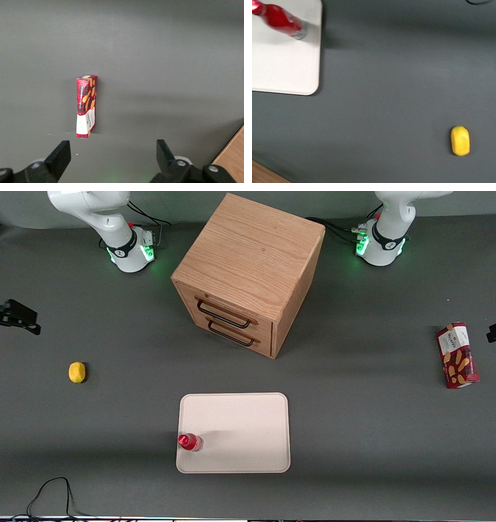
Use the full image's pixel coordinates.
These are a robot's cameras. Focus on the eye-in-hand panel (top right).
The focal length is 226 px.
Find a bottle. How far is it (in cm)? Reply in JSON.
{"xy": [280, 18], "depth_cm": 47.8}
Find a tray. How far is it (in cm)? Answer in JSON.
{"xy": [265, 65], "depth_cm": 60.6}
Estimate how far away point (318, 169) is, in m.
0.65
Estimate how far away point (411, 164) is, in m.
0.64
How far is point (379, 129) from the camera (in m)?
0.63
